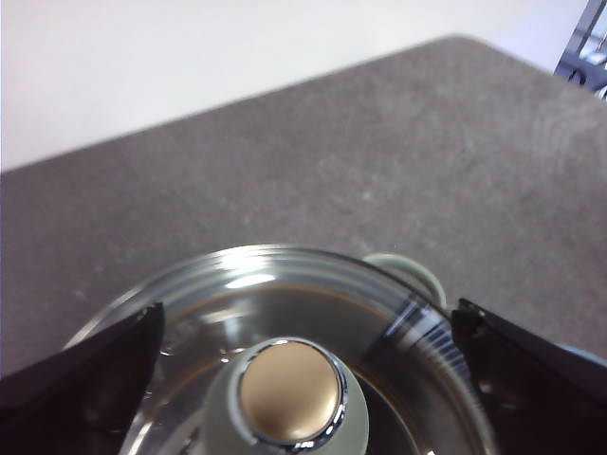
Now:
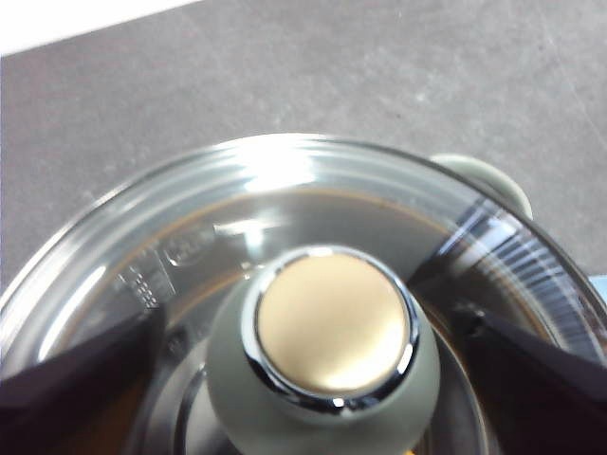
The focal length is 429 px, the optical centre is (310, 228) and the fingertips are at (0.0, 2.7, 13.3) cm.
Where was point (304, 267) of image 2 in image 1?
[270, 354]
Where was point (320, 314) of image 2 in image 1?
[282, 387]
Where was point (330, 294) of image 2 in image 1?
[288, 372]
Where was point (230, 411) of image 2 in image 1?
out of view
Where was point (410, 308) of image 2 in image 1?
[342, 379]
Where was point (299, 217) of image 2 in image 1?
[266, 310]
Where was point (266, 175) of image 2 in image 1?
[241, 279]
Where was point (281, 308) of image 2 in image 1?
[255, 383]
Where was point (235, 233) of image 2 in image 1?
[216, 326]
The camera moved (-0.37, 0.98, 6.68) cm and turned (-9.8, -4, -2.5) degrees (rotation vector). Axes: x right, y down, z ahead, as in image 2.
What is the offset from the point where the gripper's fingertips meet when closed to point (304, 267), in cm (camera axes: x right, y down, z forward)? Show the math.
In image 1: (270, 354)
Lens distortion: small
Corrected for the turn = (270, 354) rotated by (9.8, 4, 2.5) degrees = (297, 276)
Disparity in y = 276 - 267 = 9 px, too small to triangulate
Estimated depth ≈ 12.1 cm
Right of the camera = (x - centre x) * depth / focal length = (304 - 310) * 12.1 / 429 = -0.2 cm
Down from the camera = (y - centre y) * depth / focal length = (267 - 228) * 12.1 / 429 = 1.1 cm
Offset = (right, down, depth) - fingertips = (-0.2, 1.1, 12.1) - (0.0, 2.7, 13.3) = (-0.2, -1.6, -1.2) cm
Between the fingers? no
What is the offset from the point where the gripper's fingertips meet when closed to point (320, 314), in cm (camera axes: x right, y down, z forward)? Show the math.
In image 1: (282, 387)
Lens distortion: small
Corrected for the turn = (282, 387) rotated by (9.8, 4, 2.5) degrees = (308, 307)
Disparity in x = 308 - 320 = -12 px
Pixels from centre = 308 - 310 = -2 px
Depth = (focal length * move right - pixels from centre * move ahead) / disparity = (429 * (-0.37) - (-2) * 6.68) / (-12) = (-158.73 - (-13.36)) / (-12) = -145.37 / (-12) = 12.1 cm
Right of the camera = (x - centre x) * depth / focal length = (320 - 310) * 12.1 / 429 = 0.3 cm
Down from the camera = (y - centre y) * depth / focal length = (314 - 228) * 12.1 / 429 = 2.4 cm
Offset = (right, down, depth) - fingertips = (0.3, 2.4, 12.1) - (0.0, 2.7, 13.3) = (0.3, -0.3, -1.2) cm
Between the fingers? yes
